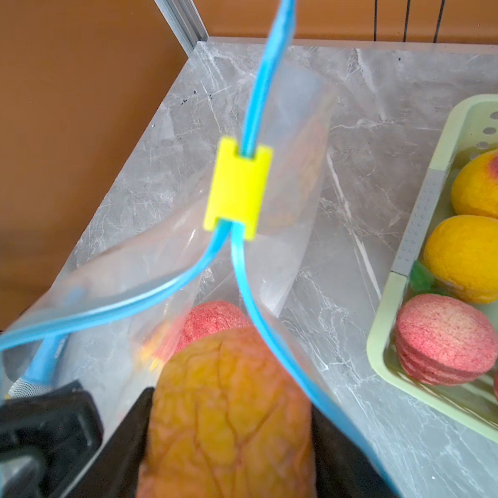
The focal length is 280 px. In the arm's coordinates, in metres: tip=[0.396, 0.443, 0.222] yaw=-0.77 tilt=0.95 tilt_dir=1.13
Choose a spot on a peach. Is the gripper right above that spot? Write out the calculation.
Peach: at (230, 388)
Going straight down, the gripper lands at: (233, 402)
Error right in the image: about 0.009 m
Error up in the image: about 0.005 m
Image right, in the arm's axes = (cos(yaw), sin(yaw)) = (cos(-0.77), sin(-0.77)) = (0.718, -0.696)
Image up, in the arm's axes = (-sin(yaw), cos(yaw)) = (0.696, 0.718)
Move = error right * image right + error up * image up = 0.009 * (0.718, -0.696) + 0.005 * (0.696, 0.718) = (0.010, -0.003) m
New position = tip + move = (0.396, 0.443) + (0.010, -0.003) = (0.406, 0.440) m
Length of the move = sqrt(0.010^2 + (-0.003)^2) = 0.010 m
Lined up (within 0.02 m)? 0.010 < 0.02, so yes
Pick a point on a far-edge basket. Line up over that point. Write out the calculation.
Far-edge basket: at (403, 267)
Going straight down, the gripper lands at: (233, 402)
Error right in the image: about 0.075 m
Error up in the image: about 0.073 m
Image right, in the arm's axes = (cos(yaw), sin(yaw)) = (cos(-0.77), sin(-0.77)) = (0.718, -0.696)
Image up, in the arm's axes = (-sin(yaw), cos(yaw)) = (0.696, 0.718)
Move = error right * image right + error up * image up = 0.075 * (0.718, -0.696) + 0.073 * (0.696, 0.718) = (0.105, 0.000) m
New position = tip + move = (0.396, 0.443) + (0.105, 0.000) = (0.501, 0.443) m
Length of the move = sqrt(0.105^2 + 0.000^2) = 0.105 m
Lined up to begin with (within 0.02 m)? 0.105 >= 0.02, so no
